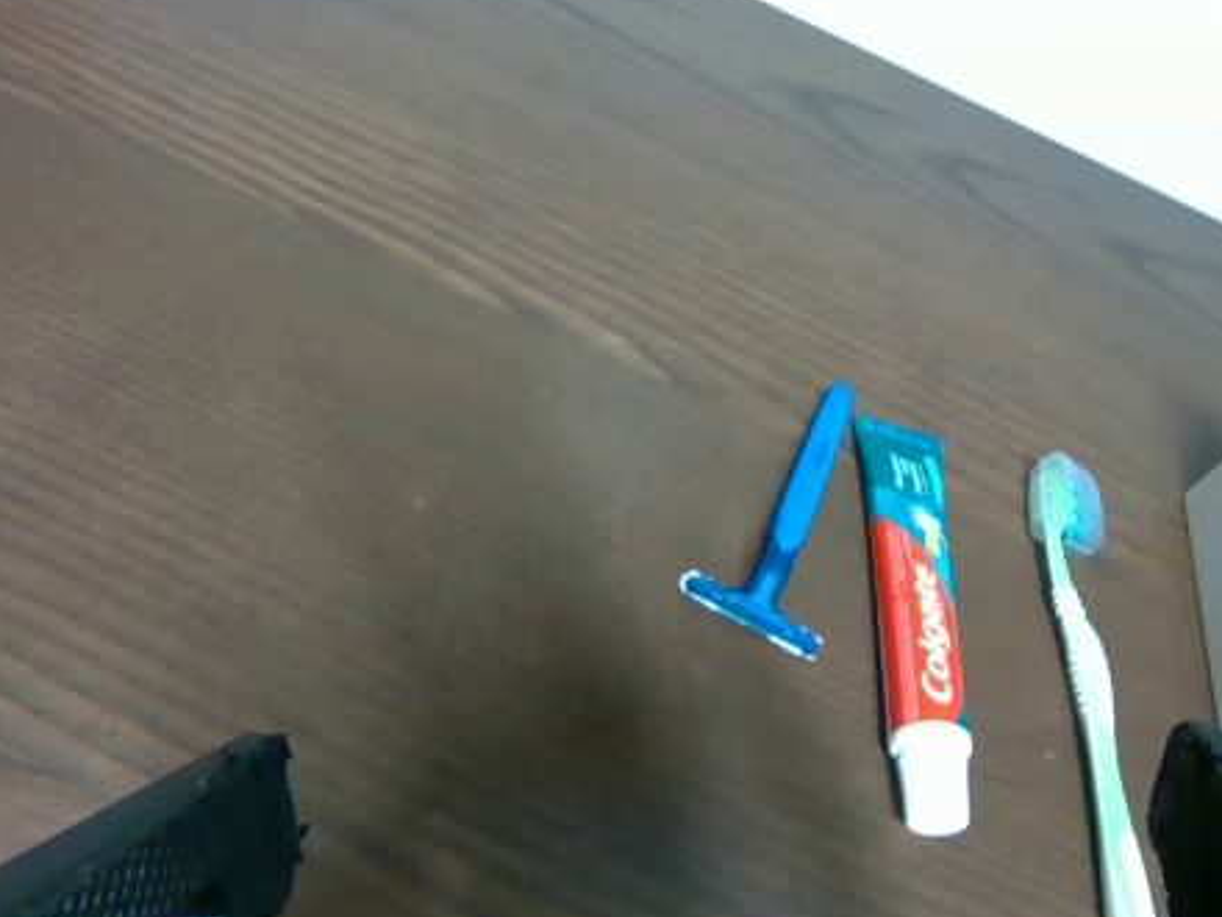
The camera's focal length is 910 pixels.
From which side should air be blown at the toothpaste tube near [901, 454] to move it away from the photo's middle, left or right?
Left
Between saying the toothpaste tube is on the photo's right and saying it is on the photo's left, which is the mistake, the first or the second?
The second
